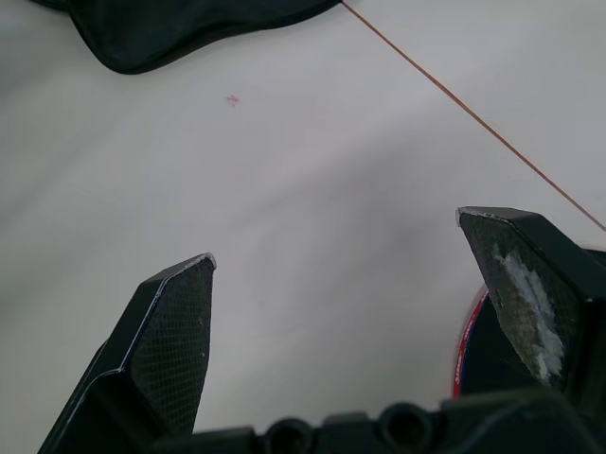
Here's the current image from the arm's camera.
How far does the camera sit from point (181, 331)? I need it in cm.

Somewhere near 7.7 cm.

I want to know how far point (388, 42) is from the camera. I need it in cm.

31.0 cm.

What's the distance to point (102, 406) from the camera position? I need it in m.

Its depth is about 0.059 m.

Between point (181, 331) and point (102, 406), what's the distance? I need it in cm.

Roughly 2.1 cm.

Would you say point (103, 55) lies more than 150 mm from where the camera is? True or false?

True

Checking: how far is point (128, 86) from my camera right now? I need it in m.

Around 0.277 m.

